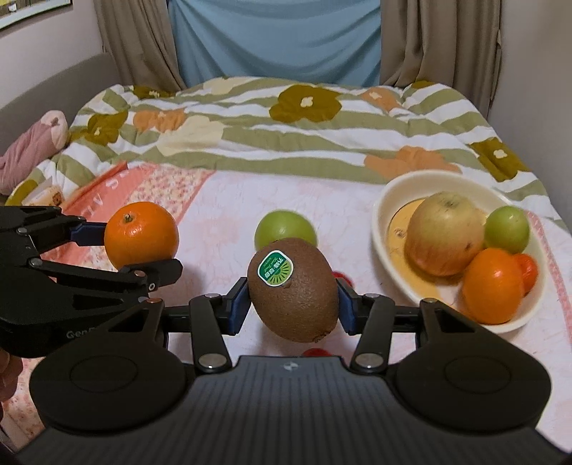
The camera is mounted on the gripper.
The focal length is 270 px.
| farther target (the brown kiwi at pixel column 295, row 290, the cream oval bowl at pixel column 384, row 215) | cream oval bowl |
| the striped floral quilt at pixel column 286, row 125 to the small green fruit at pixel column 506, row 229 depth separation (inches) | 24.7 |
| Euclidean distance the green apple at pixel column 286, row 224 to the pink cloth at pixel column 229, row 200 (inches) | 4.8 |
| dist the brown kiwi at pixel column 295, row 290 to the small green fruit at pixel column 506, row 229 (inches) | 8.5 |
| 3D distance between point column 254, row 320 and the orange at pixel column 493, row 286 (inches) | 7.4 |
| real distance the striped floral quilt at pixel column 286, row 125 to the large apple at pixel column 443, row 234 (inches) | 28.5 |
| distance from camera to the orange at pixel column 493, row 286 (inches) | 5.9 |
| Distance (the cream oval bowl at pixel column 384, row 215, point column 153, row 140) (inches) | 34.4 |
